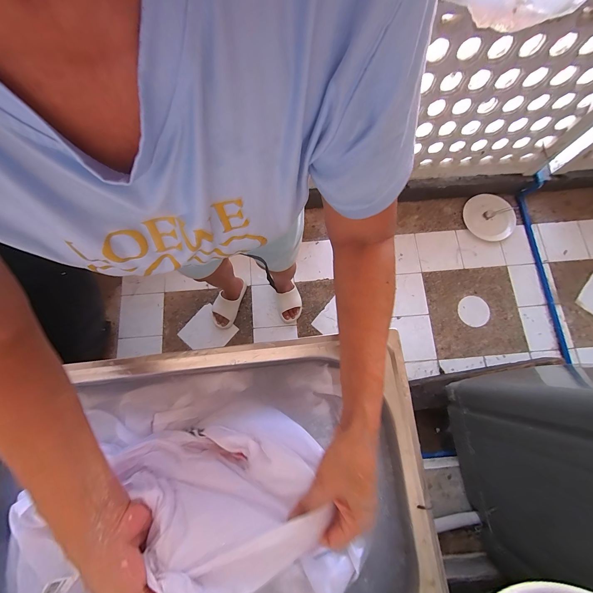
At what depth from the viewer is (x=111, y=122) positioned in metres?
0.142

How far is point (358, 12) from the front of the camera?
0.119 metres

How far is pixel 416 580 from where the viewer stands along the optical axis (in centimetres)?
31.9

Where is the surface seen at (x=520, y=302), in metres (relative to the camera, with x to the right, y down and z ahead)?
(1.009, 0.029, 1.220)

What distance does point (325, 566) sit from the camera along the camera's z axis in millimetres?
344

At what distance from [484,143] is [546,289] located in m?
0.722

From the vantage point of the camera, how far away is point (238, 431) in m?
0.357

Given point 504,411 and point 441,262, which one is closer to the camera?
point 504,411

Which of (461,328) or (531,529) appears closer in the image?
(531,529)

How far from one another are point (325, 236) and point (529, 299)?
96.1cm

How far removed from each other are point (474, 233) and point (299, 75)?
1484 millimetres

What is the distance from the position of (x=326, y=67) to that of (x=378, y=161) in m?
0.087

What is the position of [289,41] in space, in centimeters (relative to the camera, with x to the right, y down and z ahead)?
(-0.4, -12.4, 13.2)

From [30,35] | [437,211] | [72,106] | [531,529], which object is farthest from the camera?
[437,211]

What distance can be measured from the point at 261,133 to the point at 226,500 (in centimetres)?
36.2

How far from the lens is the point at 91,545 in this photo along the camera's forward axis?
0.249 m

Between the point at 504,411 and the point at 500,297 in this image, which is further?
the point at 500,297

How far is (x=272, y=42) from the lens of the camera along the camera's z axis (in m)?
0.132

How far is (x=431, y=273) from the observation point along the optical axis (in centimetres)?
126.3

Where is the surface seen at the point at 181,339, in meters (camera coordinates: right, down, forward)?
(-0.511, 0.191, 1.206)

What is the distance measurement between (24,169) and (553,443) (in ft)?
2.952

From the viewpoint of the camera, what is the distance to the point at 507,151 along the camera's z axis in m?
1.140

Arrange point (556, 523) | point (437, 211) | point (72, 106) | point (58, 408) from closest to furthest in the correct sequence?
point (72, 106) → point (58, 408) → point (556, 523) → point (437, 211)
